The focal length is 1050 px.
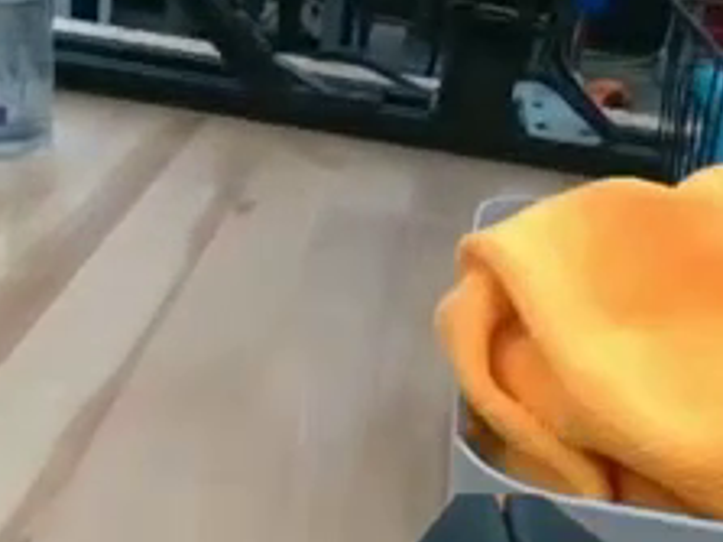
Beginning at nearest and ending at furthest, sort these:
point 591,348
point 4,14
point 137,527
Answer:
point 591,348, point 137,527, point 4,14

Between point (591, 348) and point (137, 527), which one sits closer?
point (591, 348)

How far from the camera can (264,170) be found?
625 mm

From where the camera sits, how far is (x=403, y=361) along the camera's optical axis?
0.44 meters

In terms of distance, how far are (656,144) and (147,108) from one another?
34.0 cm

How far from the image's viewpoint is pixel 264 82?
71.2cm

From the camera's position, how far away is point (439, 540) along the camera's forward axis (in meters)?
0.09

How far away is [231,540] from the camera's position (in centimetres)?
32.0

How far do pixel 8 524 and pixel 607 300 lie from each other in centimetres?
18.9

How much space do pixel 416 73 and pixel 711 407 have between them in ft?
1.89

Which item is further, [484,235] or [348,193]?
[348,193]

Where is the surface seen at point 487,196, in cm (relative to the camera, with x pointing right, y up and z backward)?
(7.7, 4.4, -63.5)

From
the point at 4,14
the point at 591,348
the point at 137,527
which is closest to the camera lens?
the point at 591,348

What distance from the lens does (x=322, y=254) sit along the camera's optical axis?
20.69 inches

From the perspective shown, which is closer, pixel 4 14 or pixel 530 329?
pixel 530 329

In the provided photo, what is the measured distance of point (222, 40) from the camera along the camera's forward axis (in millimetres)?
703

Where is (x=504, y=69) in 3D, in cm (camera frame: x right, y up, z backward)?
(9.2, 12.8, -68.1)

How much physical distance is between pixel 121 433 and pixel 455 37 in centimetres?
39.9

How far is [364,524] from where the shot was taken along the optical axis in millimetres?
335

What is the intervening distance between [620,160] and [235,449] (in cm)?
41.3

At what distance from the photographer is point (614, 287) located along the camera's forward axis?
0.959 ft

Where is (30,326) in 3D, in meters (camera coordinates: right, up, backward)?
(-0.132, -0.023, -0.427)
